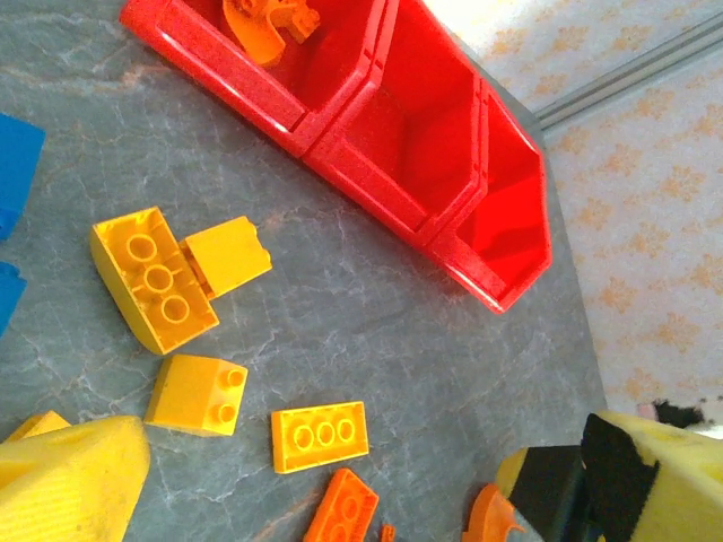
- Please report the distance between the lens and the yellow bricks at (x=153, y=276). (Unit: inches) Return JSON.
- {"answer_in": 8.2}
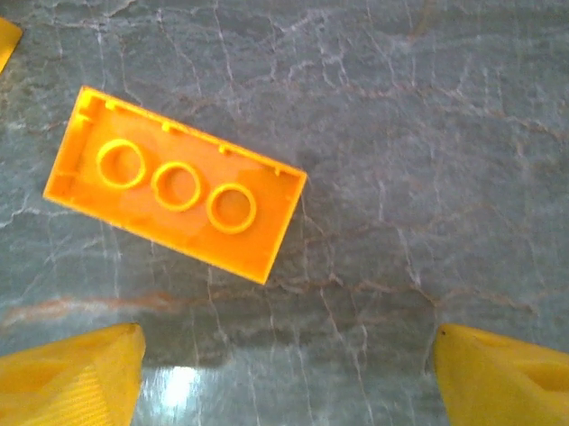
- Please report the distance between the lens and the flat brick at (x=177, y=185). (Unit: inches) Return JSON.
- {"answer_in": 3.8}
